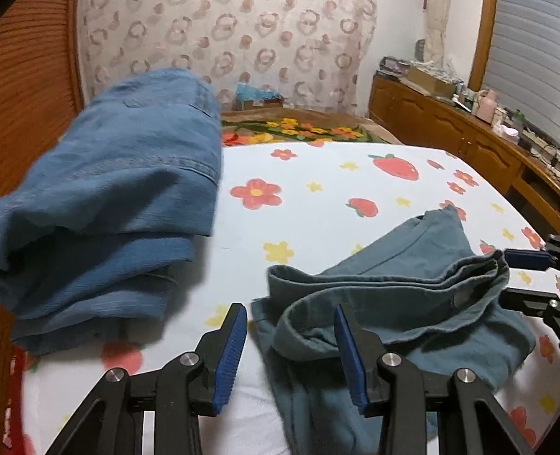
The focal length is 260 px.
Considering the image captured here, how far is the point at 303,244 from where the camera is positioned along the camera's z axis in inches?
9.18

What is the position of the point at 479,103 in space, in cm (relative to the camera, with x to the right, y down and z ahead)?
(133.4, -89.2, 122.5)

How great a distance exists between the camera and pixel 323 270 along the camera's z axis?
21.2 centimetres

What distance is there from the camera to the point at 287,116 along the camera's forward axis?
1.327m

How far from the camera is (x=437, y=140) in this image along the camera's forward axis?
143.5 cm

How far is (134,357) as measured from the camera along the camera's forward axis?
0.465 feet

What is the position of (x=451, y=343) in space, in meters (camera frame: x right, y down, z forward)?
(0.131, 0.086, 0.152)

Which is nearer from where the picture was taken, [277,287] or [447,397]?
[447,397]

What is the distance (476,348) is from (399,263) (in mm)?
103

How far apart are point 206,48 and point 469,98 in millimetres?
1949

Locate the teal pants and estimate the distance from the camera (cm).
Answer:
(443, 335), 15.6 cm

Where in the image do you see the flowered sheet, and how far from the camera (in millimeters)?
(317,218), 262 millimeters

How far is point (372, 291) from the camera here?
0.150m

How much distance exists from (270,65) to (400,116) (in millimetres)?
1076

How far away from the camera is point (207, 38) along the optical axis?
4.920 feet

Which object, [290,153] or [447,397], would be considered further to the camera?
[290,153]

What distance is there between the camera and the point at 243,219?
0.254 m

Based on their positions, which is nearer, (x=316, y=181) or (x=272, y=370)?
(x=272, y=370)

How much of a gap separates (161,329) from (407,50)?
8.530 feet
